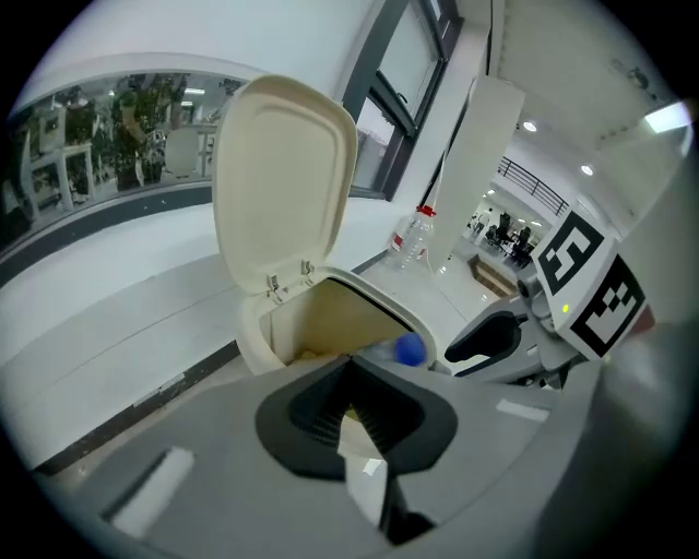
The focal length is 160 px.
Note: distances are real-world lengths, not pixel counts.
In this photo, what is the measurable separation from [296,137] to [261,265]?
15.3cm

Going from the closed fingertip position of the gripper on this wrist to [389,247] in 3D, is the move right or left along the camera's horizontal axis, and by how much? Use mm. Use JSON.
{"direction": "right", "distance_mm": 308}

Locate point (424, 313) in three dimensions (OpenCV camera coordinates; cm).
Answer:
(45.5, 22.1, 91.7)

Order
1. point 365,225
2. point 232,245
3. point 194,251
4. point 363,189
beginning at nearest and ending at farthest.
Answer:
point 232,245 → point 194,251 → point 365,225 → point 363,189

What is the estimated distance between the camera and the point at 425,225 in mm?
1002

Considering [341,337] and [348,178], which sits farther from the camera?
[341,337]

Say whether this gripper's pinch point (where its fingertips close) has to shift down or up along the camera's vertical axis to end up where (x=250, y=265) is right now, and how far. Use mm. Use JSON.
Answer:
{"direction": "up", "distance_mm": 66}

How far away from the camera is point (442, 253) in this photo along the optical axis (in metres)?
1.34

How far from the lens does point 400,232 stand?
111.0 centimetres

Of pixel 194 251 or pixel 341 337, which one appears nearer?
pixel 194 251

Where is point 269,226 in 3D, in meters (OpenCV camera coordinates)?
(-0.090, -0.058, 0.174)

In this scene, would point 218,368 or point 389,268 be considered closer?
point 218,368

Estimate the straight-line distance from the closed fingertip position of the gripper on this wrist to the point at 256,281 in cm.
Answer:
14.9

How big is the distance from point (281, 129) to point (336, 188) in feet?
0.39

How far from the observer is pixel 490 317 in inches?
5.78

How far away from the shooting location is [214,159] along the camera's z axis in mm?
92

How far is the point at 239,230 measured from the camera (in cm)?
14.4

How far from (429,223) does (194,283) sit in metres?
1.18

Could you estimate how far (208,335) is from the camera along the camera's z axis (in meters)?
0.31

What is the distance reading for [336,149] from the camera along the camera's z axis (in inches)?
7.45

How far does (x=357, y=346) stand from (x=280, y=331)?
177 mm

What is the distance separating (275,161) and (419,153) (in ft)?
5.05

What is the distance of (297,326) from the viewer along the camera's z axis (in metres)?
0.37

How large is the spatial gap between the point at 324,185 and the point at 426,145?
1.48 metres

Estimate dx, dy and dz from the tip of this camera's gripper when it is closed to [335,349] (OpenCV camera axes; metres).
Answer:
(-0.040, 0.139, 0.302)

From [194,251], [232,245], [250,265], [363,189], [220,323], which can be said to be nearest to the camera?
[232,245]

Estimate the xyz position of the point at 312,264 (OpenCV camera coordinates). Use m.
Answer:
(-0.058, -0.020, 0.268)
